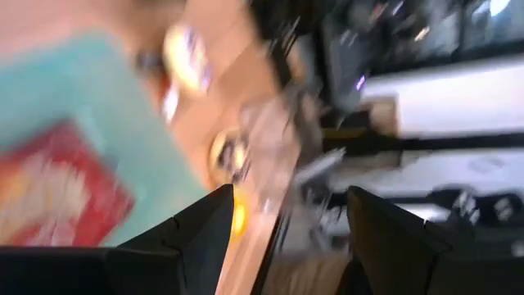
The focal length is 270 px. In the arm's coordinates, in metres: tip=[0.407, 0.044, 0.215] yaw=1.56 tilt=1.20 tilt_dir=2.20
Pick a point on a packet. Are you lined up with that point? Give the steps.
Packet: at (57, 192)
Spot straight below the gripper: (30, 205)
Error right in the picture ~ 0.017 m
Error up in the picture ~ 0.010 m
Picture right, in the arm's axes = (cos(yaw), sin(yaw)) = (cos(1.56), sin(1.56)) = (0.011, 1.000)
Picture up, in the arm's axes = (-sin(yaw), cos(yaw)) = (-1.000, 0.011)
Move = error right * picture right + error up * picture up = 0.017 * (0.011, 1.000) + 0.010 * (-1.000, 0.011) = (-0.010, 0.017) m
New position = tip + move = (0.407, 0.044) + (-0.010, 0.017) = (0.397, 0.061) m
Length of the move = sqrt((-0.010)**2 + 0.017**2) = 0.01972 m
Lined up (within 0.02 m)? 0.01972 < 0.02, so yes
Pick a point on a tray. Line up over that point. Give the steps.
Tray: at (57, 91)
Spot straight below the gripper: (30, 205)
Error right in the picture ~ 0.003 m
Error up in the picture ~ 0.096 m
Picture right, in the arm's axes = (cos(yaw), sin(yaw)) = (cos(1.56), sin(1.56)) = (0.011, 1.000)
Picture up, in the arm's axes = (-sin(yaw), cos(yaw)) = (-1.000, 0.011)
Move = error right * picture right + error up * picture up = 0.003 * (0.011, 1.000) + 0.096 * (-1.000, 0.011) = (-0.096, 0.004) m
New position = tip + move = (0.407, 0.044) + (-0.096, 0.004) = (0.311, 0.048) m
Length of the move = sqrt((-0.096)**2 + 0.004**2) = 0.096 m
Already lined up (within 0.02 m)? 0.096 >= 0.02, so no
